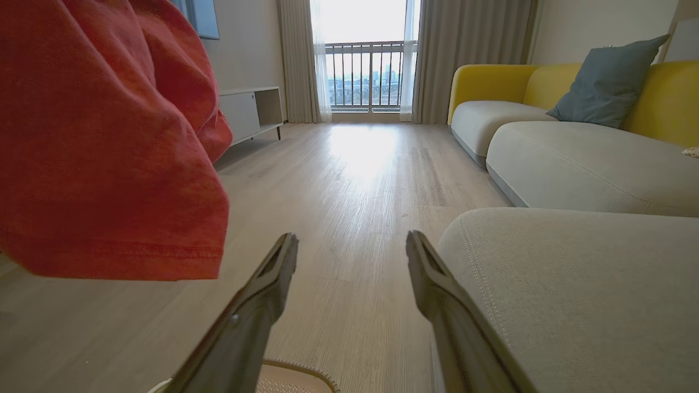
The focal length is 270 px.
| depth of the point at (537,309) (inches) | 12 |
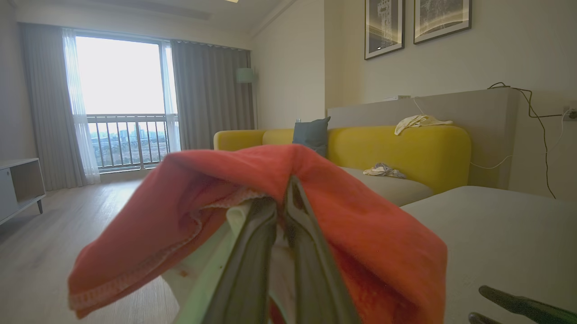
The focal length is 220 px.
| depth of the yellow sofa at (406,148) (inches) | 54 |
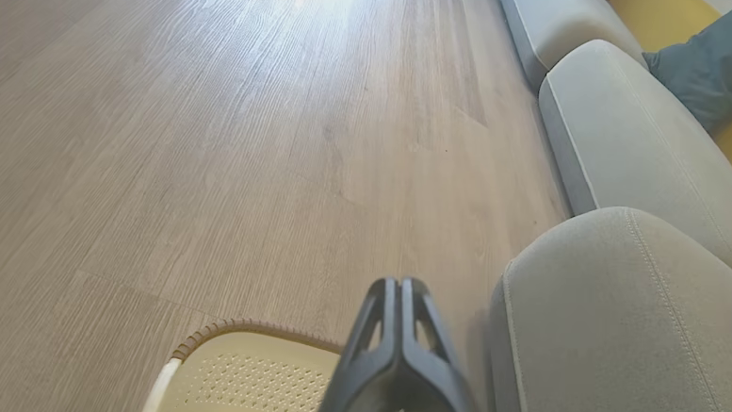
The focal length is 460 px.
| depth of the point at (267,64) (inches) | 38 |
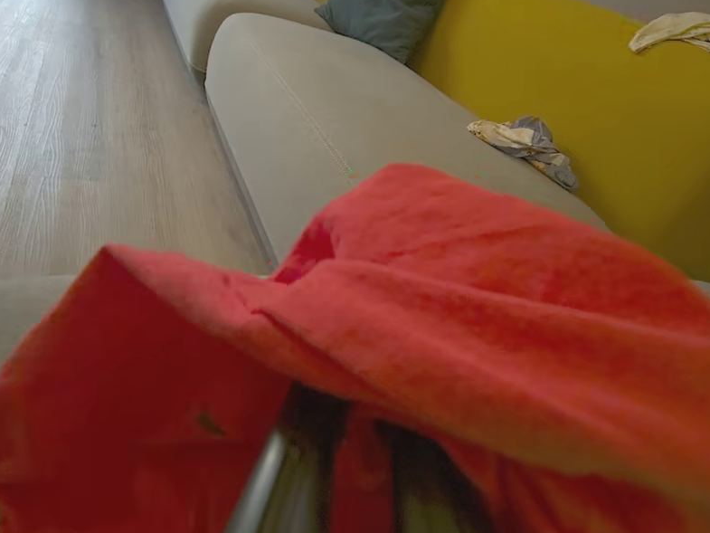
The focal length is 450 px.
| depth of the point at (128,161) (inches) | 42 |
